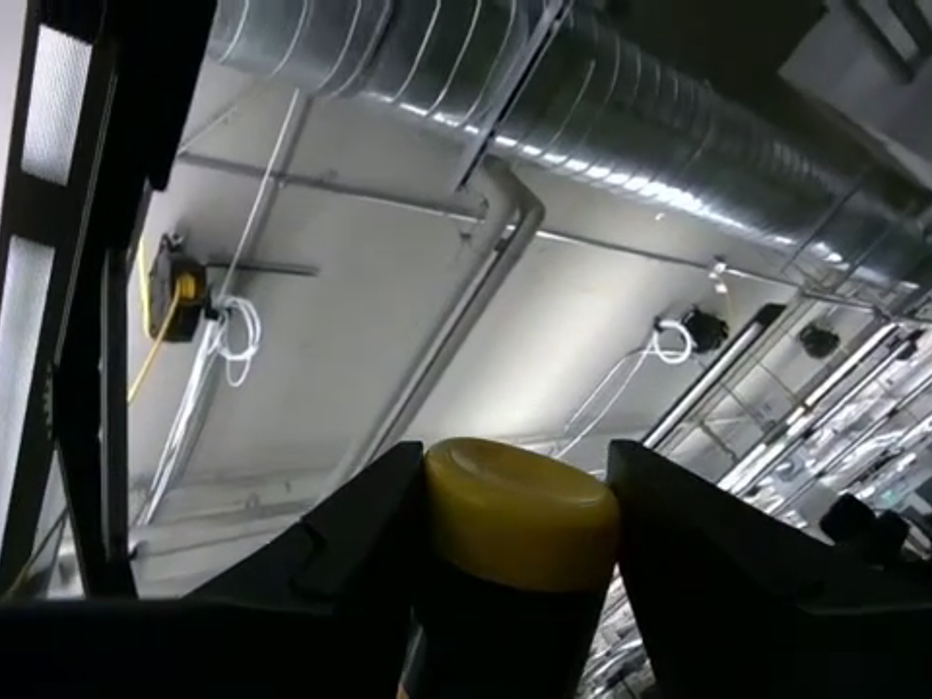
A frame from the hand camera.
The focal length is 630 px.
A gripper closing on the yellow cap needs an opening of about 2.8 centimeters.
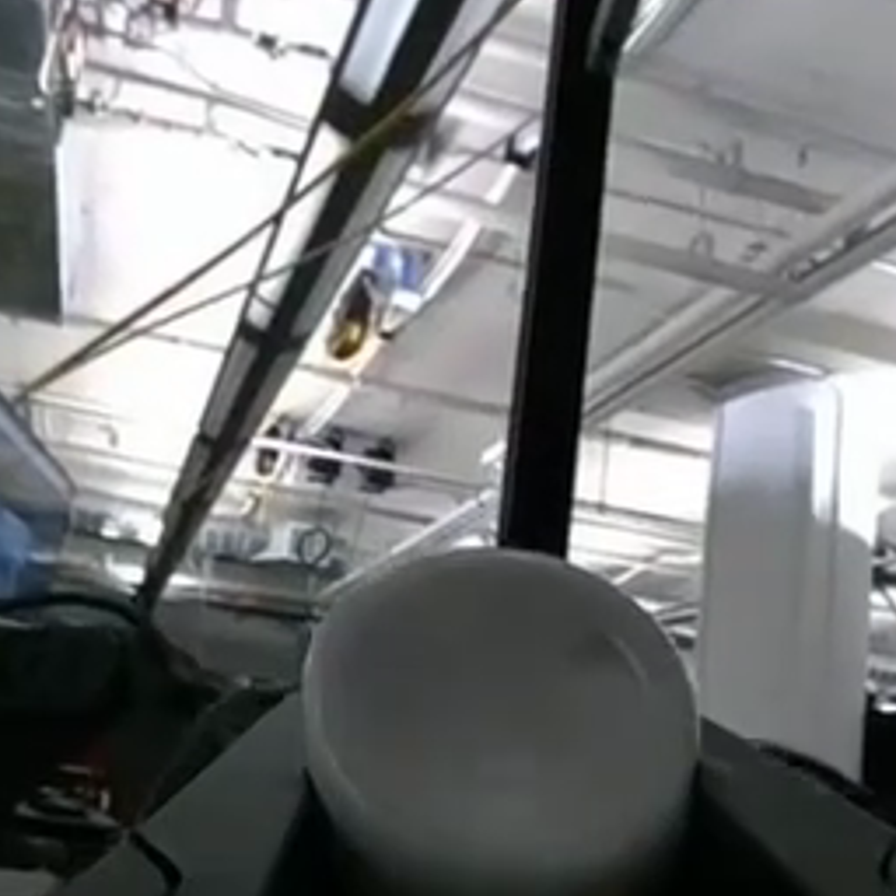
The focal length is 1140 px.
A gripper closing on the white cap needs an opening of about 3.0 centimeters.
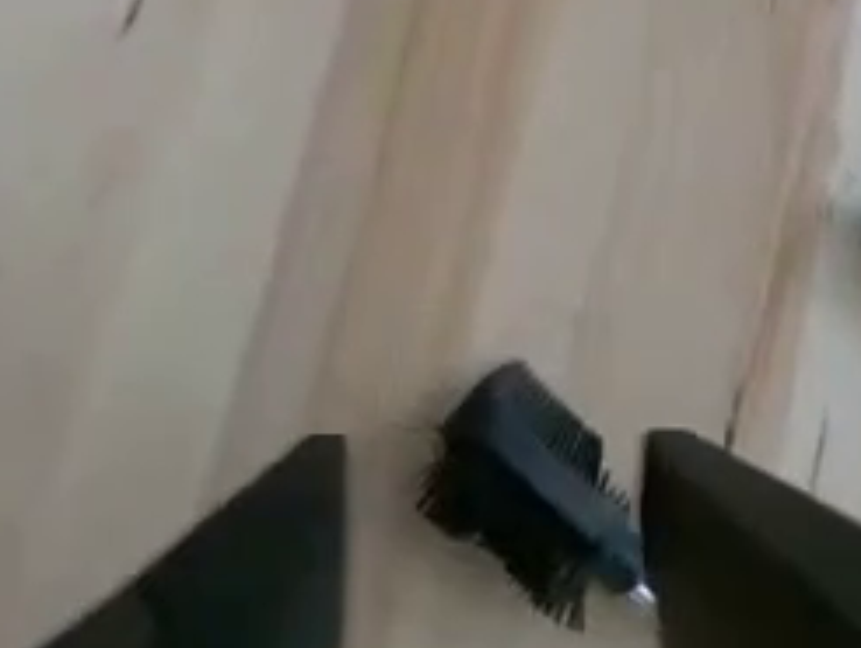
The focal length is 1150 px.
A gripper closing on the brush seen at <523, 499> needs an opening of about 1.8 centimeters.
